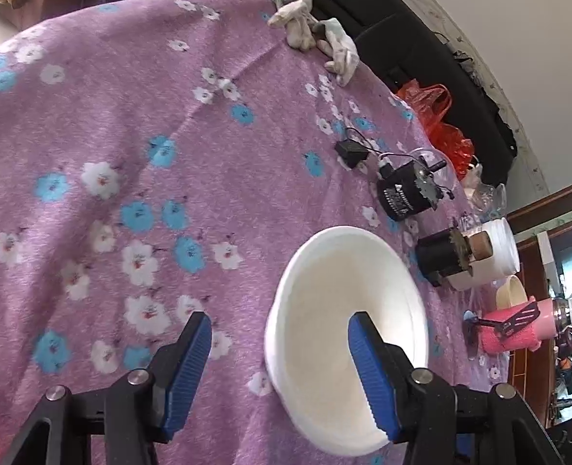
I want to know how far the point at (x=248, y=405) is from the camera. The camera is 164 mm from the point at (x=248, y=405).
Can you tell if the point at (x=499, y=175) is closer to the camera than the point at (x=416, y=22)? no
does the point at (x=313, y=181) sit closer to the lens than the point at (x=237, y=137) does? no
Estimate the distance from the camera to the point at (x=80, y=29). Roughly 159 mm from the viewpoint.
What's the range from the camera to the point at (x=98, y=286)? It's 138 mm away.
